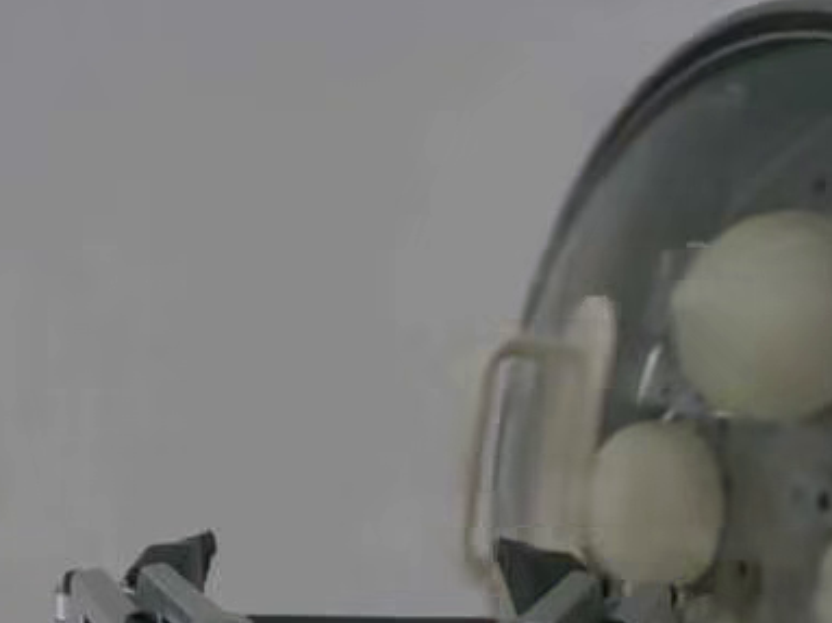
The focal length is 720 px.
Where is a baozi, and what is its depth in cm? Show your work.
Location: (776, 311)
Opposite edges: (775, 213), (775, 420)
Span in the image = 420 − 213 = 207 px
True span ≈ 7.5 cm
Depth = focal length × true span ÷ span in the image = 720 × 7.5 ÷ 207 = 26.1 cm
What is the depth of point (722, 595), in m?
0.291
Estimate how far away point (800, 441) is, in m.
0.264
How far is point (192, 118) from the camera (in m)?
0.495
